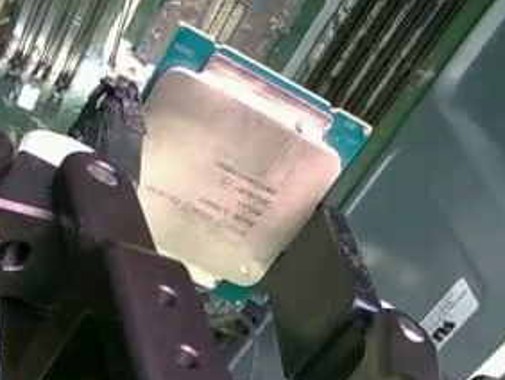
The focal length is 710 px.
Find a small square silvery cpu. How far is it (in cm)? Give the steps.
Position in the image: (239, 171)
Endpoints: (143, 118), (311, 214)
Apparent size = √((311 - 143)² + (214 - 118)²) = 193 px
Physical size ≈ 4.2 cm
Depth = focal length · physical size / apparent size = 710 · 4.2 / 193 = 15.5 cm
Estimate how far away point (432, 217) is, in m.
0.259
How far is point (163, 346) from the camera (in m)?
0.081
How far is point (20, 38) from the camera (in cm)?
29.1
